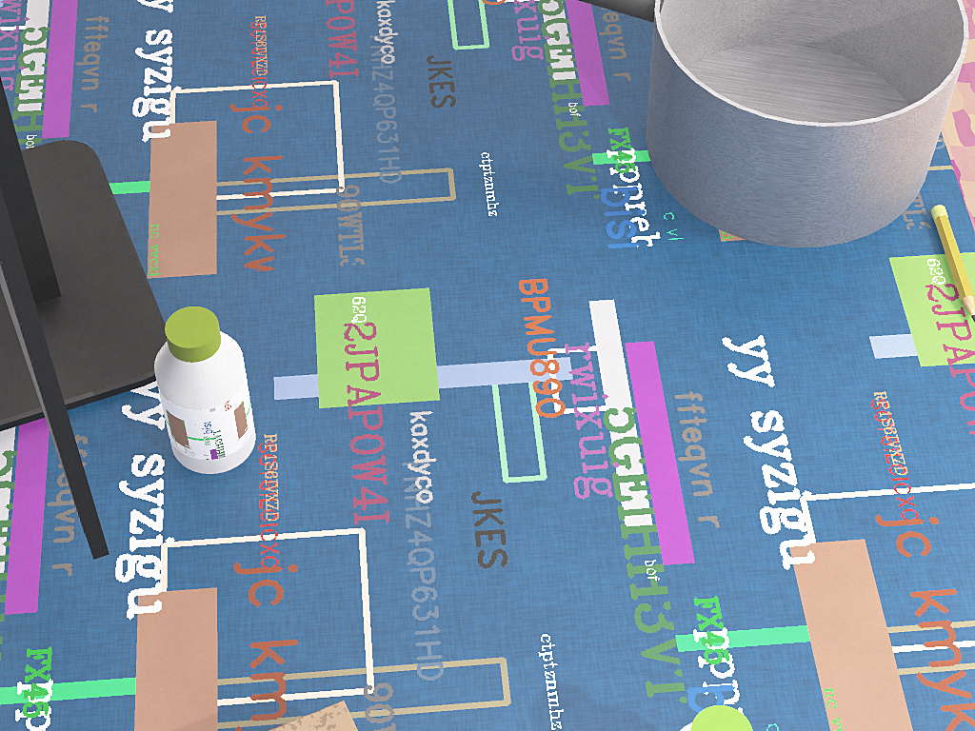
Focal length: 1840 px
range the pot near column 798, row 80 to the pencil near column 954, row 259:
19.0 centimetres
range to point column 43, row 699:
100.8 centimetres
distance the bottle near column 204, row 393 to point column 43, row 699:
18.9 centimetres
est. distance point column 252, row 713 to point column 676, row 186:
45.8 centimetres
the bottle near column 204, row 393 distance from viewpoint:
103.9 centimetres
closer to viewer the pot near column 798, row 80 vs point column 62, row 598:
point column 62, row 598
